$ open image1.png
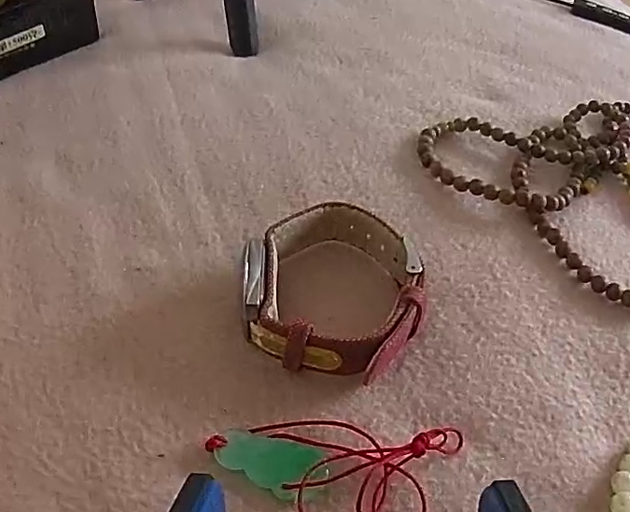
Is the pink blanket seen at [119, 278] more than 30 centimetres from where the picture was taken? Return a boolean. False
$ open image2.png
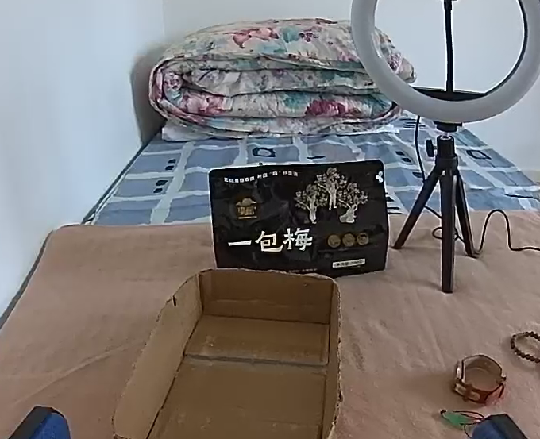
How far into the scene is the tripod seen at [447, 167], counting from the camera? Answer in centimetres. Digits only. 62.5
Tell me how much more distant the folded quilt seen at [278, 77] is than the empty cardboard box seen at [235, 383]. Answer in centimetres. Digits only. 86.1
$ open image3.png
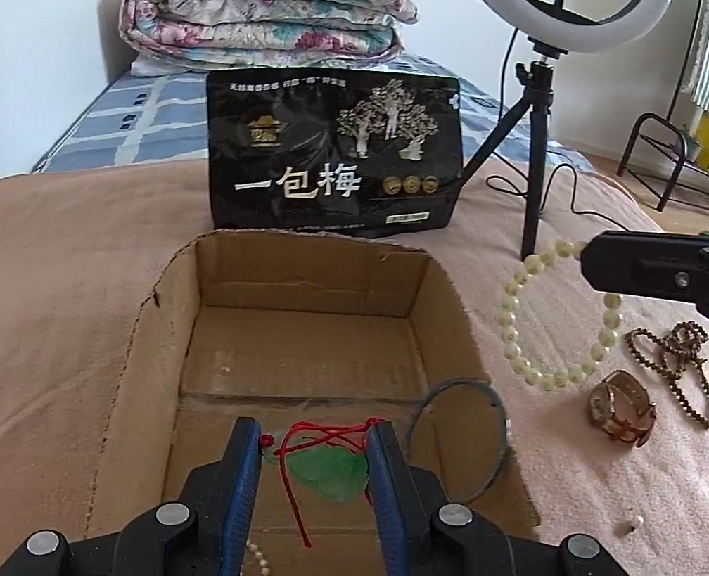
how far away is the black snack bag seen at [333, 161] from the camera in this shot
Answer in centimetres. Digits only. 36.4
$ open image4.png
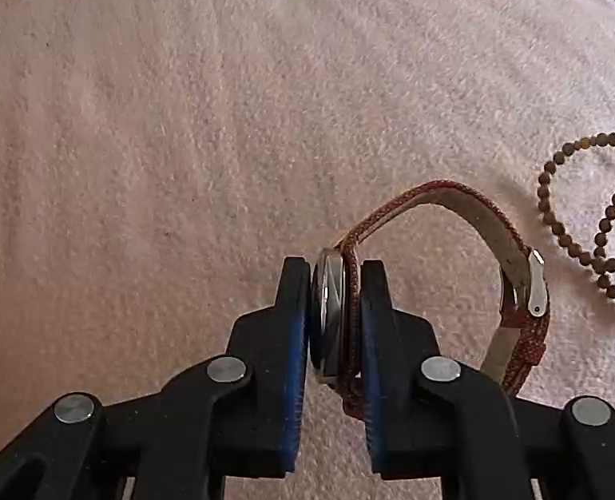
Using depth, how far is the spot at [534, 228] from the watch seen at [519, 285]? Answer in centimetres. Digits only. 10.8
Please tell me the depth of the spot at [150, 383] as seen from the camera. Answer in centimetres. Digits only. 15.3
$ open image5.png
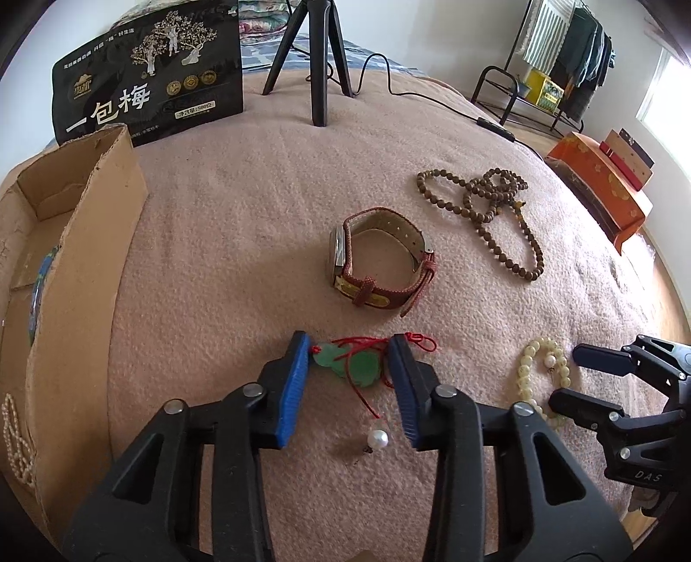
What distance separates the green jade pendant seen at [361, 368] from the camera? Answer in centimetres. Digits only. 11.3
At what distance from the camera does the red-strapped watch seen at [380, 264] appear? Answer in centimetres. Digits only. 15.0
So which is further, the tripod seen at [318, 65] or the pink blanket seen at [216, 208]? tripod
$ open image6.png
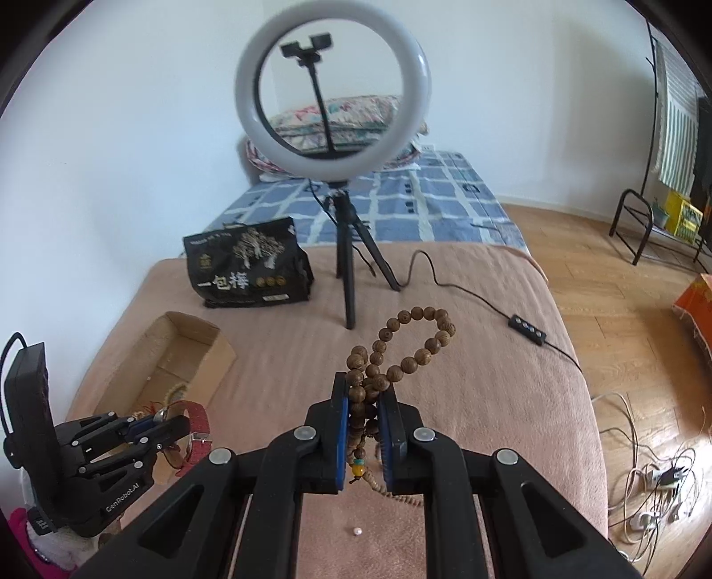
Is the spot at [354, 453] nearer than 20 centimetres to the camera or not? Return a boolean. True
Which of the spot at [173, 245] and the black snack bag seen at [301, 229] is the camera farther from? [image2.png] spot at [173, 245]
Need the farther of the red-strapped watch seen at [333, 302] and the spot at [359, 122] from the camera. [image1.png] spot at [359, 122]
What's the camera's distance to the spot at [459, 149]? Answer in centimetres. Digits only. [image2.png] 129.0
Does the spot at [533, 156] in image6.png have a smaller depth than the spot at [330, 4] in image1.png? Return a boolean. False
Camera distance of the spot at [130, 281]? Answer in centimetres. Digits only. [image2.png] 65.5
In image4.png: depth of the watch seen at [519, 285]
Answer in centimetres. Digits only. 10.8
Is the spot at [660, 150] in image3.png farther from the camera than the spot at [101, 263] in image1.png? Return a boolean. True
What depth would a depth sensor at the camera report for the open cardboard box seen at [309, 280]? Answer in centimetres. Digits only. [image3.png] 29.6
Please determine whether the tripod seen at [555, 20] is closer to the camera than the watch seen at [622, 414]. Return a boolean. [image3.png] False
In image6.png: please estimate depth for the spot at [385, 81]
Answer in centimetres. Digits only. 106.5
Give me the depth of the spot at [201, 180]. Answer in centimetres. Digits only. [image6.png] 78.0
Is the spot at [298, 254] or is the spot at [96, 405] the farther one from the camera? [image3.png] spot at [298, 254]
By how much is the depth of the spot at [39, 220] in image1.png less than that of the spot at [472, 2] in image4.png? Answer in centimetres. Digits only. 5.9
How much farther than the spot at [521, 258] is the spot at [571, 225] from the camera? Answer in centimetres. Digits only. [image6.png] 73.3
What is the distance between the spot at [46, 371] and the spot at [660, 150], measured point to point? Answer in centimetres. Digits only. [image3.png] 221.3
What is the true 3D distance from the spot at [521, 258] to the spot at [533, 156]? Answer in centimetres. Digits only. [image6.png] 125.0
